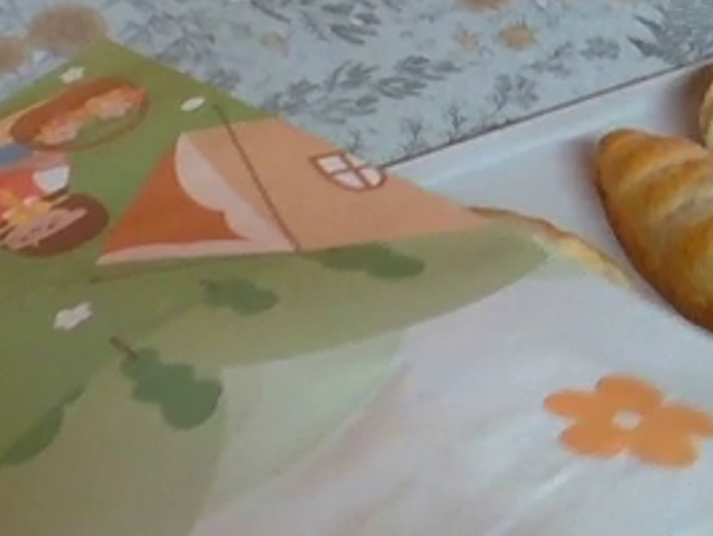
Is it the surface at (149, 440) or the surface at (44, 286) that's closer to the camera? surface at (149, 440)
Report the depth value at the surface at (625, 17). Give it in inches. 23.4
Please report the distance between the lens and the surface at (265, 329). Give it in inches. 8.0
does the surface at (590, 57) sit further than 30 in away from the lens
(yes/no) no
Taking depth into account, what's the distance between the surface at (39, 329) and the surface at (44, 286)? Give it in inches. 0.7
